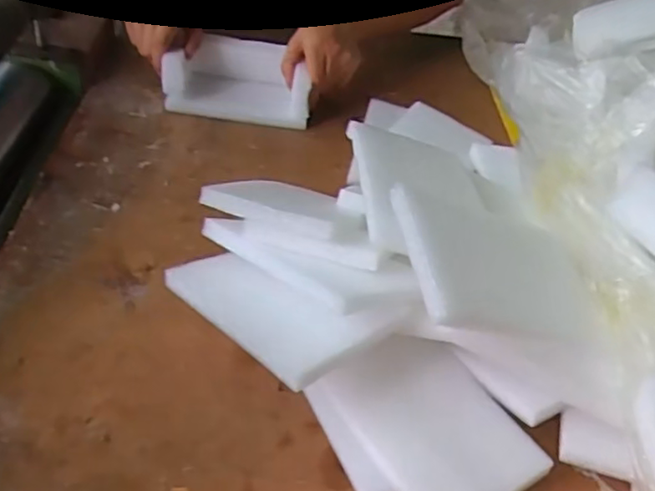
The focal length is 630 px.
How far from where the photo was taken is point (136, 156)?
71.9 cm

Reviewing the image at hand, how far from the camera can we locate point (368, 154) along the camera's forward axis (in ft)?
1.713

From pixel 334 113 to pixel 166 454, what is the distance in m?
0.524

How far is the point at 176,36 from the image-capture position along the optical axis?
78.2cm

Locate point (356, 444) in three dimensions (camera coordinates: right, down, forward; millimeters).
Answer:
(20, 142, 451)

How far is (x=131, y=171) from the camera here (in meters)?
0.696

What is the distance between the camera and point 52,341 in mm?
522

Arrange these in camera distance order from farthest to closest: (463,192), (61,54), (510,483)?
(61,54)
(463,192)
(510,483)

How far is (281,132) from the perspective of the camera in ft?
2.611

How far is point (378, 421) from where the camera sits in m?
0.455

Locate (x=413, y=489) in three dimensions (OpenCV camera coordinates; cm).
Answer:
(5.8, 16.4, 42.6)

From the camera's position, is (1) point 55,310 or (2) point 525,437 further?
(1) point 55,310

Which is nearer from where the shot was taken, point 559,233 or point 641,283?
point 641,283

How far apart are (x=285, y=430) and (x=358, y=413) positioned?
6.1 centimetres

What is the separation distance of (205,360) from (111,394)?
7.7 centimetres

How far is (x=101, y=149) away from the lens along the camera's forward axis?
28.36 inches

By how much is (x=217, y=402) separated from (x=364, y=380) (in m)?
0.116

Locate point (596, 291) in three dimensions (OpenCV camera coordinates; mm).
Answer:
(204, 35, 481)

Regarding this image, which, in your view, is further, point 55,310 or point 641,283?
point 55,310

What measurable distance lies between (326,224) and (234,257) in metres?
0.079

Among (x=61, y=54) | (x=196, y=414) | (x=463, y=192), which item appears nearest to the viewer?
(x=196, y=414)

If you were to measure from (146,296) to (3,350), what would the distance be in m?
0.119

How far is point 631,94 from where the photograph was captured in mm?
529
